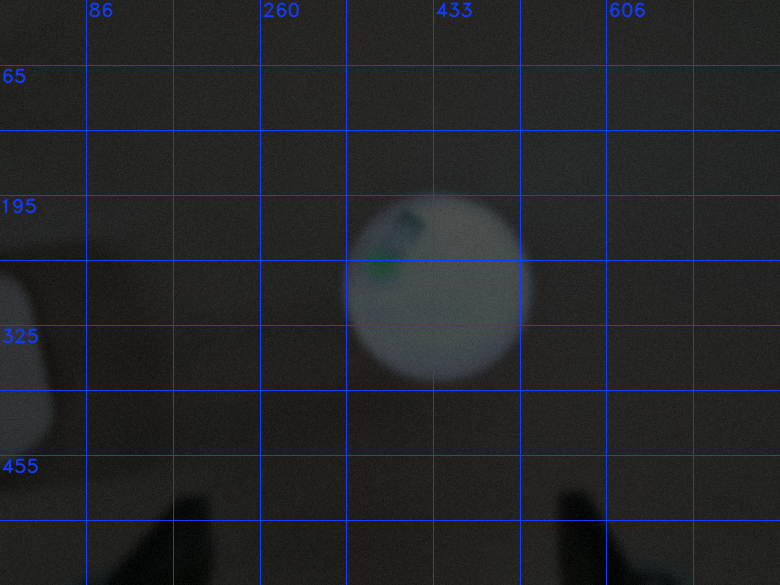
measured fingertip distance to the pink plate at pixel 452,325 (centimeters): 44.0
